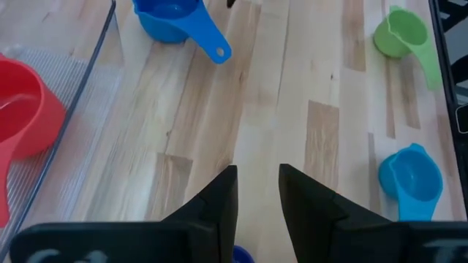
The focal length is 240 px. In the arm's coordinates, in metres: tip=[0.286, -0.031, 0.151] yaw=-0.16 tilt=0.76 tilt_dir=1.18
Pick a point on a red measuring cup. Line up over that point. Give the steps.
Red measuring cup: pixel (31, 107)
Where the gripper would land: (214, 207)
Error right in the picture ≈ -0.200 m
Error up in the picture ≈ 0.097 m
Picture right, in the arm's axes = (cos(yaw), sin(yaw)) = (cos(-0.16), sin(-0.16)) = (0.987, -0.159)
Picture up, in the arm's axes = (-sin(yaw), cos(yaw)) = (0.159, 0.987)
Move = error right * picture right + error up * picture up = -0.200 * (0.987, -0.159) + 0.097 * (0.159, 0.987) = (-0.182, 0.128) m
New position = tip + move = (0.286, -0.031) + (-0.182, 0.128) = (0.104, 0.097) m
Distance to move = sqrt((-0.182)^2 + 0.128^2) = 0.223 m
Lined up to begin with (within 0.02 m)? 0.223 >= 0.02, so no
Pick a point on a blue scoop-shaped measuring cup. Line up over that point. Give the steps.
Blue scoop-shaped measuring cup: pixel (410, 176)
Where the gripper would land: (214, 207)
Error right in the picture ≈ 0.255 m
Error up in the picture ≈ 0.041 m
Picture right, in the arm's axes = (cos(yaw), sin(yaw)) = (cos(-0.16), sin(-0.16)) = (0.987, -0.159)
Picture up, in the arm's axes = (-sin(yaw), cos(yaw)) = (0.159, 0.987)
Move = error right * picture right + error up * picture up = 0.255 * (0.987, -0.159) + 0.041 * (0.159, 0.987) = (0.258, 0.000) m
New position = tip + move = (0.286, -0.031) + (0.258, 0.000) = (0.544, -0.031) m
Distance to move = sqrt(0.258^2 + 0.000^2) = 0.258 m
Lined up to begin with (within 0.02 m)? 0.258 >= 0.02, so no
